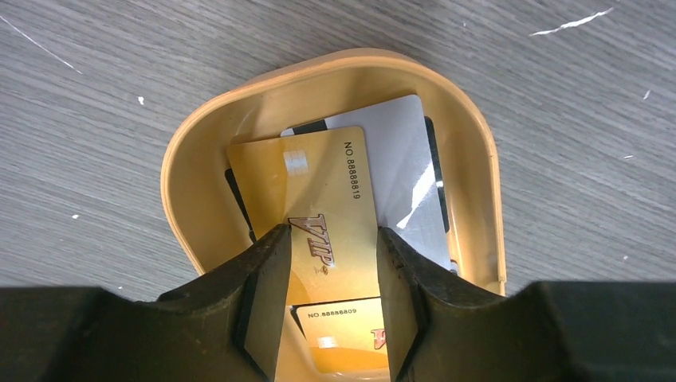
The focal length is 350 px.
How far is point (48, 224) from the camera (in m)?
0.166
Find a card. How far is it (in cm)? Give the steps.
Position in the image: (301, 173)
Endpoints: (253, 228), (374, 209)
Apparent size = sqrt((374 - 253)^2 + (228 - 209)^2) = 122 px
Actual size: about 5.3 cm
Depth = focal length * actual size / apparent size = 350 * 5.3 / 122 = 15.2 cm
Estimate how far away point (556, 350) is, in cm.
3.2
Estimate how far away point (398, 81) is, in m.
0.121
